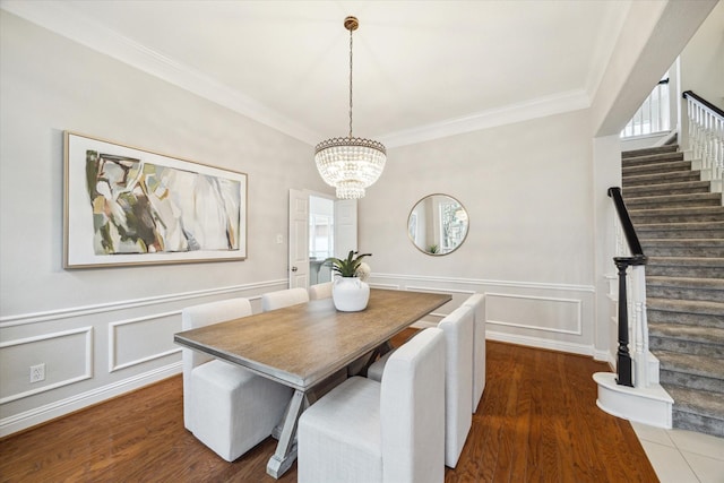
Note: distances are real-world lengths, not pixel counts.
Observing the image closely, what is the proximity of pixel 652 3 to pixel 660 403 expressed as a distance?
2441 millimetres

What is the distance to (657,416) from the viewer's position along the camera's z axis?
1.91 metres

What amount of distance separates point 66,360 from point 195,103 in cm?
242

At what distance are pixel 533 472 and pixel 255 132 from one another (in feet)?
12.8

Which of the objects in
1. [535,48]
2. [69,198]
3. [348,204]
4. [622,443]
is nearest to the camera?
[622,443]

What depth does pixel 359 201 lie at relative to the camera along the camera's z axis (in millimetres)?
4723

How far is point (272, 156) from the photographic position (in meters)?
3.66

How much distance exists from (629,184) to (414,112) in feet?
10.4

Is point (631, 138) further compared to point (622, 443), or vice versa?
point (631, 138)

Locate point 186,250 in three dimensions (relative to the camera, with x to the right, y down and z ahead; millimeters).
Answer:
(-1704, 88, 2744)

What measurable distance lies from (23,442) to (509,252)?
4.47 metres

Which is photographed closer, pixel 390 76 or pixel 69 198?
pixel 69 198

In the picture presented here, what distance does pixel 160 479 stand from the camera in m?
1.48

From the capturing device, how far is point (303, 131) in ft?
13.4

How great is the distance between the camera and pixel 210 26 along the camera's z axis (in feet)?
7.22

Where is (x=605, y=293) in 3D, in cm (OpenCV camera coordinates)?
(250, 53, 291)

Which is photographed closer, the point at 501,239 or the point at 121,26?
the point at 121,26

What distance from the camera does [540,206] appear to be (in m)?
3.36

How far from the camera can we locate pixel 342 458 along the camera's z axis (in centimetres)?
120

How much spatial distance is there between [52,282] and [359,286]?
2.18 meters

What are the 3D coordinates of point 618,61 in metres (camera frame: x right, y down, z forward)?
(1.96, -1.37, 2.16)

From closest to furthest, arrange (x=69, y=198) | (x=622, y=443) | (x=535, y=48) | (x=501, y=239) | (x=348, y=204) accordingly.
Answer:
1. (x=622, y=443)
2. (x=69, y=198)
3. (x=535, y=48)
4. (x=501, y=239)
5. (x=348, y=204)

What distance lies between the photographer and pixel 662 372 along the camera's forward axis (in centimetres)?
210
